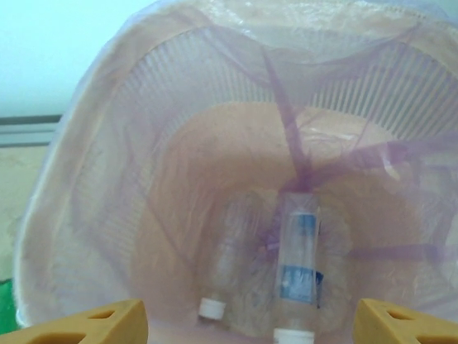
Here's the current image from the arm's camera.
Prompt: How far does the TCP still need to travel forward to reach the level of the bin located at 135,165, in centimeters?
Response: Estimated 16.2 centimeters.

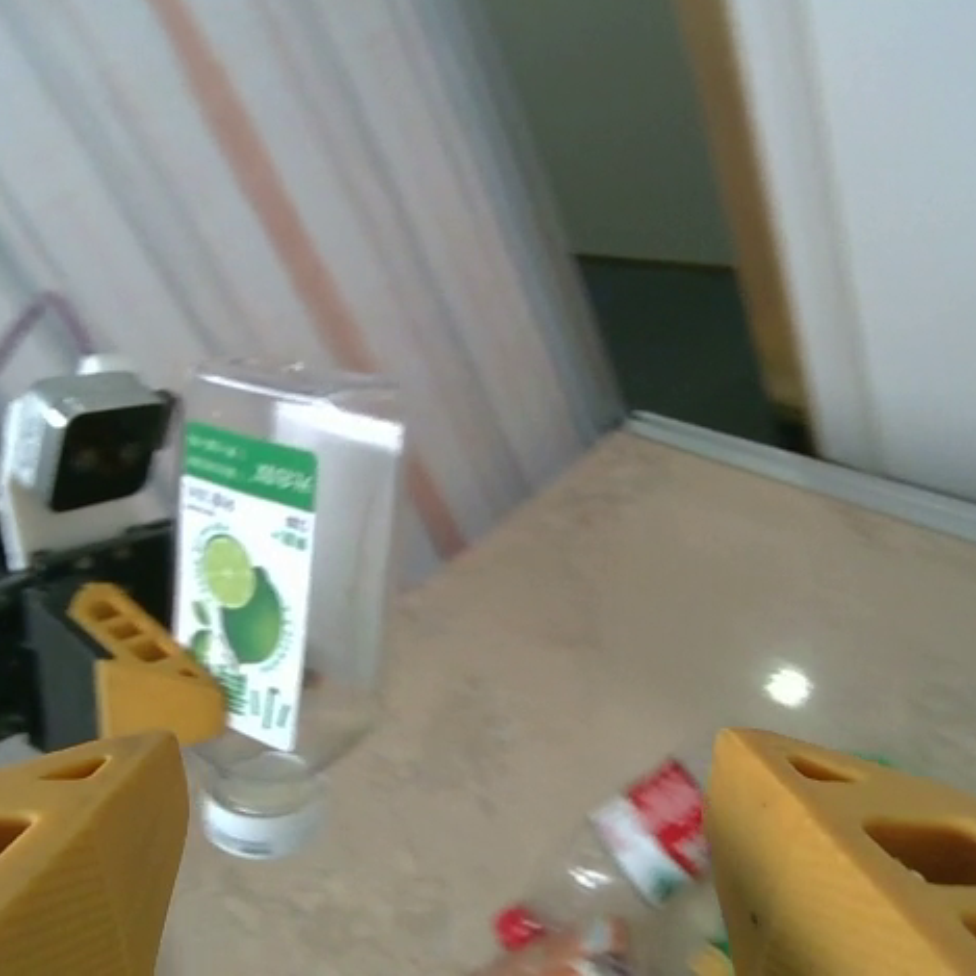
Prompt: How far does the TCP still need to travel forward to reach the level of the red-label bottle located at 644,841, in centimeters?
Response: Estimated 25.8 centimeters.

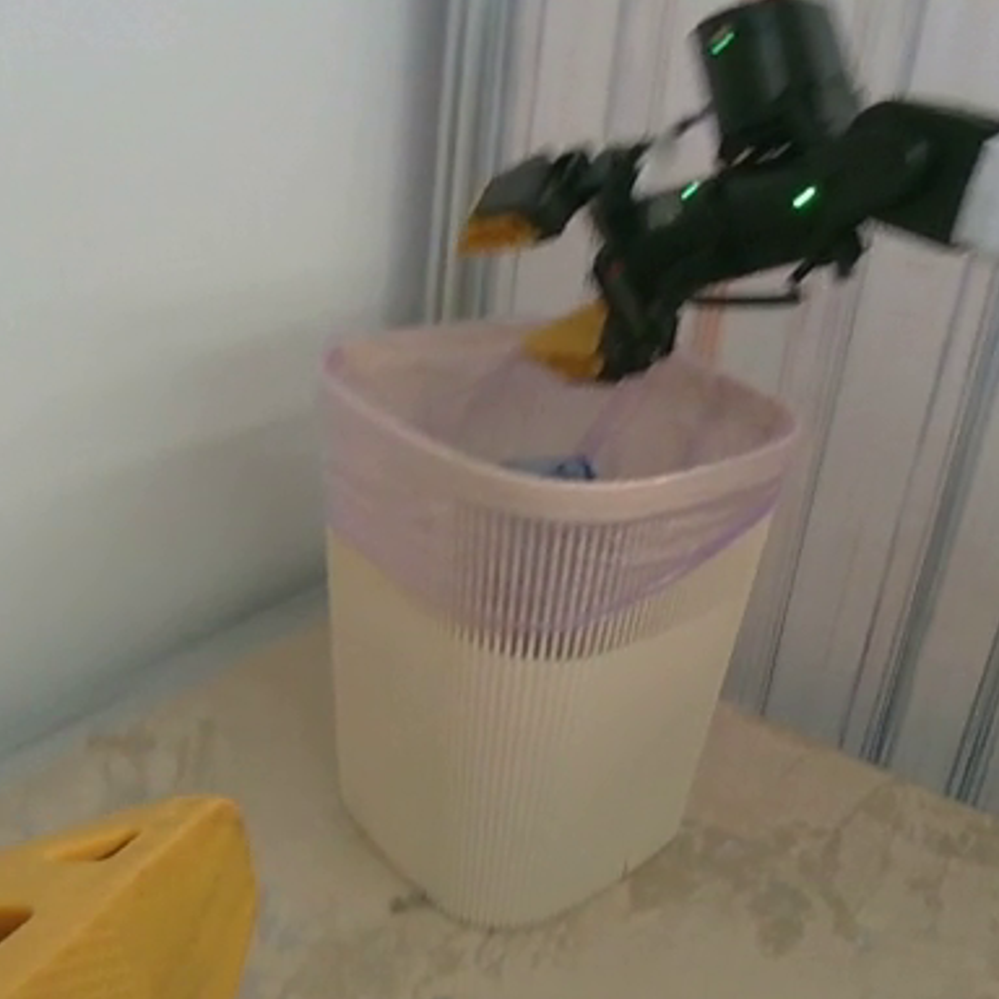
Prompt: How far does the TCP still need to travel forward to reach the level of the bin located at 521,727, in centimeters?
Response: Estimated 34.0 centimeters.

